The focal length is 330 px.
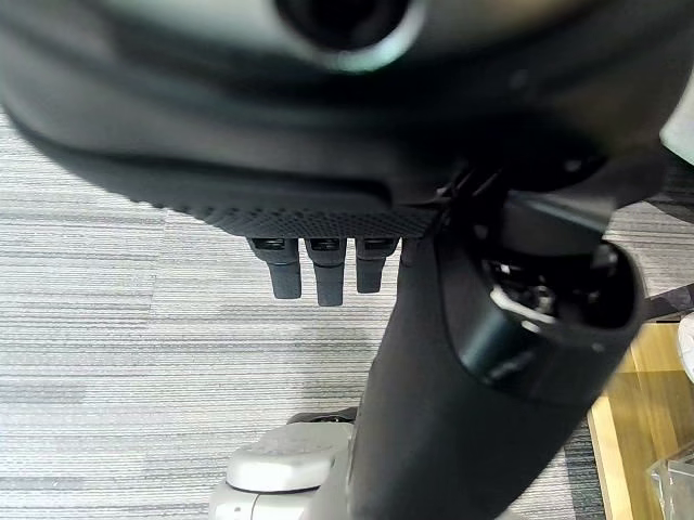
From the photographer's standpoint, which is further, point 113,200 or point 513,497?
point 113,200

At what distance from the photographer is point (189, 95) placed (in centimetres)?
4.6

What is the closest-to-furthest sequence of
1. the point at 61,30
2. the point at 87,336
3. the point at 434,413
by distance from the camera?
the point at 61,30
the point at 434,413
the point at 87,336

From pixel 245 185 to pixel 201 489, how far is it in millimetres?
604

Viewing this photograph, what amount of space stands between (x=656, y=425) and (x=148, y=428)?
0.743 metres

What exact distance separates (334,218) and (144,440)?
0.604m

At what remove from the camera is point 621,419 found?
17.69 inches

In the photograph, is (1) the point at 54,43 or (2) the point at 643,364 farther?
(2) the point at 643,364

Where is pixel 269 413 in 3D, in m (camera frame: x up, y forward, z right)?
(-0.231, 0.526, -0.149)

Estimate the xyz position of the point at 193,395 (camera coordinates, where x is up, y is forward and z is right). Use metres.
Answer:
(-0.204, 0.529, -0.272)

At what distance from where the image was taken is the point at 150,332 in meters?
0.541

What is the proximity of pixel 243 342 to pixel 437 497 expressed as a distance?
0.527 metres

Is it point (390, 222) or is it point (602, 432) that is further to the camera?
point (602, 432)

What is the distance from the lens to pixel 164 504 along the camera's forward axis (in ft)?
1.612

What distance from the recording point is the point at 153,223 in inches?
23.12

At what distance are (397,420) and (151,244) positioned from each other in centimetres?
63.7

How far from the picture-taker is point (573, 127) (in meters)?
0.048

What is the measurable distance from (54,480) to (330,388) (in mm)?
433

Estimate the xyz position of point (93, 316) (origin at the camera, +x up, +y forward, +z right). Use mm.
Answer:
(-78, 541, -442)

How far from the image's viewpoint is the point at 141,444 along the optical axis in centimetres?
50.3

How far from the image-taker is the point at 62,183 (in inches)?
23.15

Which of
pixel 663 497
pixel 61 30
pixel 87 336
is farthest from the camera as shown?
pixel 87 336

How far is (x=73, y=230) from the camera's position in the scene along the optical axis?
1.870 ft
